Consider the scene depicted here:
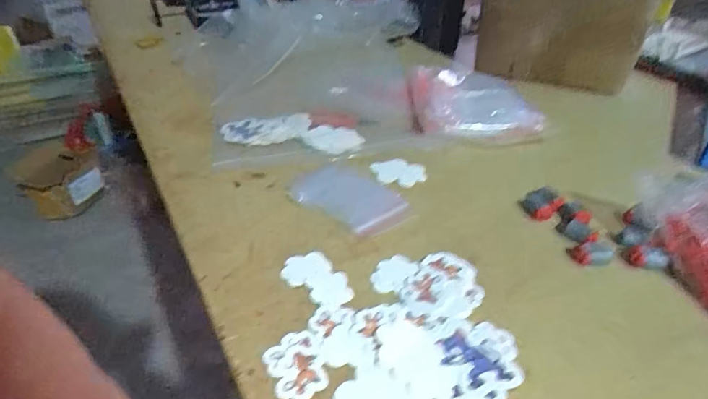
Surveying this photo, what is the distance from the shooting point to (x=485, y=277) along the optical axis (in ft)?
1.273

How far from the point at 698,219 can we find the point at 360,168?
328 mm

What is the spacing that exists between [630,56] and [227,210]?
644 millimetres

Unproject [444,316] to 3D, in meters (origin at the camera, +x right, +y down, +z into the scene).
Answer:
(0.070, 0.090, 0.351)

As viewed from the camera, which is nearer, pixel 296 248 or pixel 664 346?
pixel 664 346

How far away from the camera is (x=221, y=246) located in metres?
0.417

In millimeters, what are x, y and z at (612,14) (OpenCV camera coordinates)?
(387, -277, 680)

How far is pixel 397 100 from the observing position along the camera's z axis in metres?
0.651

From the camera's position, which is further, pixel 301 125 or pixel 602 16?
pixel 602 16

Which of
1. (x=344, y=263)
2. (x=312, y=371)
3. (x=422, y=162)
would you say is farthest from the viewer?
(x=422, y=162)

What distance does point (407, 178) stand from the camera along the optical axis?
514 millimetres

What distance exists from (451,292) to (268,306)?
148 mm

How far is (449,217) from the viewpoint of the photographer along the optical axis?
18.03 inches

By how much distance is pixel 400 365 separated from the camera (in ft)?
1.038

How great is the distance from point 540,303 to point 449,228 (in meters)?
0.110

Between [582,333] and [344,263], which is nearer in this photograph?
[582,333]

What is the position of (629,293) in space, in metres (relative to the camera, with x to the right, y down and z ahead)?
(0.228, 0.078, 0.376)

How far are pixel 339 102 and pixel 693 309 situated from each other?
48.4 cm

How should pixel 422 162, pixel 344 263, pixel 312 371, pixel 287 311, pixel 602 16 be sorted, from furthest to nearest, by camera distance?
pixel 602 16
pixel 422 162
pixel 344 263
pixel 287 311
pixel 312 371

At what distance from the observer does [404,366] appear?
316 mm

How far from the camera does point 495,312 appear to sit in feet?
1.166

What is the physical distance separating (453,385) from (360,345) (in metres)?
0.069

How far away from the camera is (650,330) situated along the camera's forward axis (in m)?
0.344
